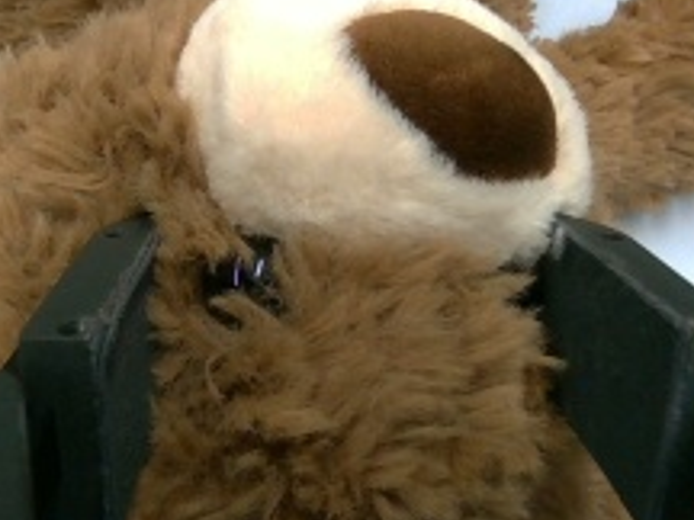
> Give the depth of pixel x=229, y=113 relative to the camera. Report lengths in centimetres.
9.9 cm
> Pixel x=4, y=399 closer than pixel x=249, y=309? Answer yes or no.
yes
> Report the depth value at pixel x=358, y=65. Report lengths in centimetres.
9.2 cm
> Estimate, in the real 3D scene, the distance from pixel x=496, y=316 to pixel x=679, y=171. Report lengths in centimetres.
10.4 cm
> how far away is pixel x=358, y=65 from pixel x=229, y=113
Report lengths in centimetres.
2.0 cm
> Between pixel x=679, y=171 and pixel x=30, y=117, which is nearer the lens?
pixel x=30, y=117
